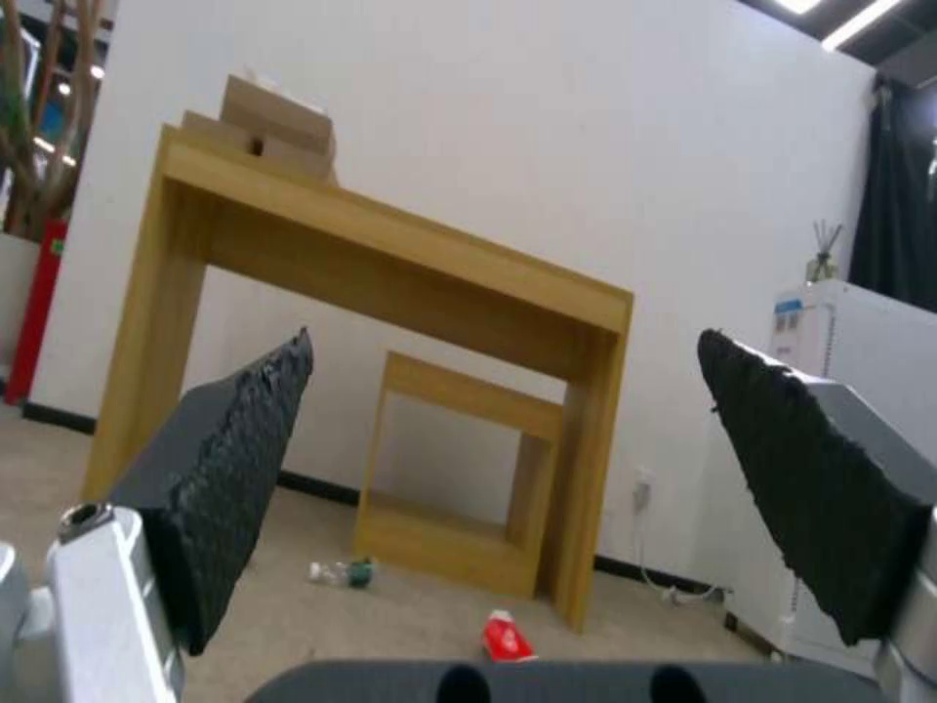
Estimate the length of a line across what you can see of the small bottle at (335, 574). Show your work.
True size ≈ 15.5 cm
Edge pixels: (308, 574), (373, 574)
Size in pixels = 373 − 308 = 65 px
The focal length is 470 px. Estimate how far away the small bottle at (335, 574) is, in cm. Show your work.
Depth = focal length × true size / size in pixels = 470 × 15.5 / 65 = 112.1 cm
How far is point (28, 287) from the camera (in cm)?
181.8
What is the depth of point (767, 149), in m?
2.152
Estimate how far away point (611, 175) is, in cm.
201.8
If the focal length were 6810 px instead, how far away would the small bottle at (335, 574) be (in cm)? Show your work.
Depth = focal length × true size / size in pixels = 6810 × 15.5 / 65 = 1623.9 cm
